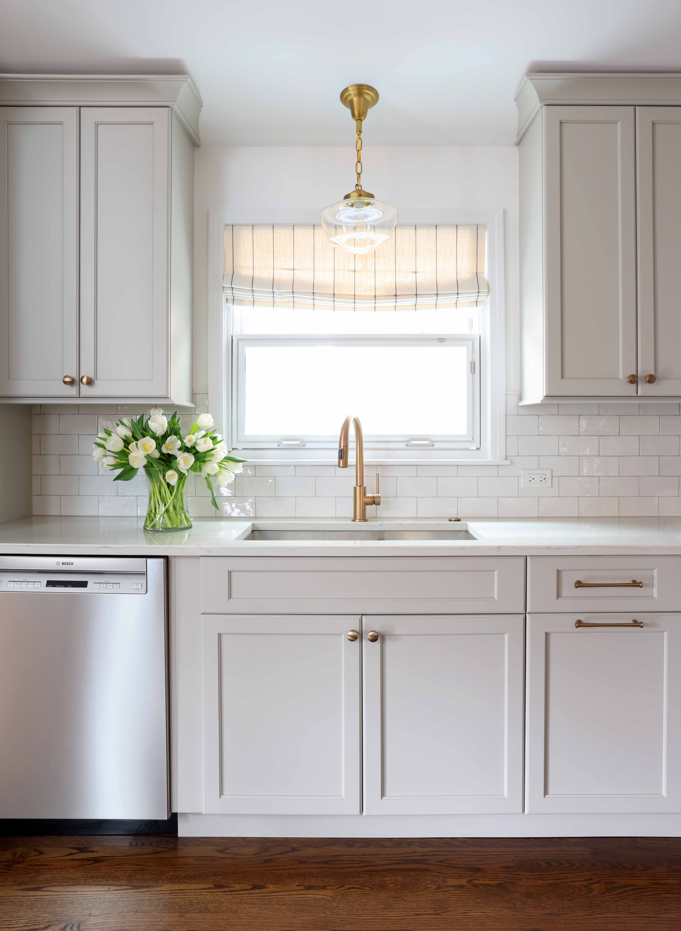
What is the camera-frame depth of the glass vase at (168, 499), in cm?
214.8
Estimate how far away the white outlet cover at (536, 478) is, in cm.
251.6
